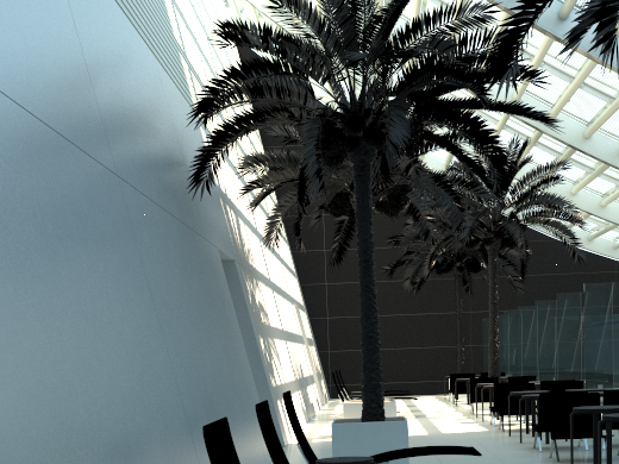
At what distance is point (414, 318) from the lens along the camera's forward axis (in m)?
38.4

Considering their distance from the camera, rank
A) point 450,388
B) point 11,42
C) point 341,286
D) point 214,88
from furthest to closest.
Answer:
1. point 341,286
2. point 450,388
3. point 214,88
4. point 11,42

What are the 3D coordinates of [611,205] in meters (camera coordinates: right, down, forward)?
(9.04, -0.79, 31.96)

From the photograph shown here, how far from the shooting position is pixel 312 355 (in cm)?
3424

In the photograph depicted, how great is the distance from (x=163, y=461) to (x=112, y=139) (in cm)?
338

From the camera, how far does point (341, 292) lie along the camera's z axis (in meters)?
38.7

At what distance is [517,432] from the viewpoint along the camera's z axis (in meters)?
18.7

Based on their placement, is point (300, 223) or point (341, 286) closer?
point (300, 223)

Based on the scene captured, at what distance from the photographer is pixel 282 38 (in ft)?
48.3

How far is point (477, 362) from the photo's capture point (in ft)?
125

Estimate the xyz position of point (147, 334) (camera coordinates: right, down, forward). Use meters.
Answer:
(-1.40, 0.87, 9.02)

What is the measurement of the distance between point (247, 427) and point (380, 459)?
127 inches

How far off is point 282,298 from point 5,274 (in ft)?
71.3

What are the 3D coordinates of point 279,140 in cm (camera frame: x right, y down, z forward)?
(-108, -315, 3945)

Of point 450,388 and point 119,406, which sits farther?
point 450,388

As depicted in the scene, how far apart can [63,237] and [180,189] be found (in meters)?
6.59

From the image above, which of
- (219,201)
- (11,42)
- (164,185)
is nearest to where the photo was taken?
(11,42)

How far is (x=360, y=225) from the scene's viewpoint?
14.1 meters

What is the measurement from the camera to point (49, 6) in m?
9.22

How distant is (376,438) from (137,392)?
5849mm

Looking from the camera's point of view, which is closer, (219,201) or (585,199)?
(219,201)

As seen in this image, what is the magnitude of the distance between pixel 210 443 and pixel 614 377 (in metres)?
14.4

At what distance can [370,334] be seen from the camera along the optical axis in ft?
45.7
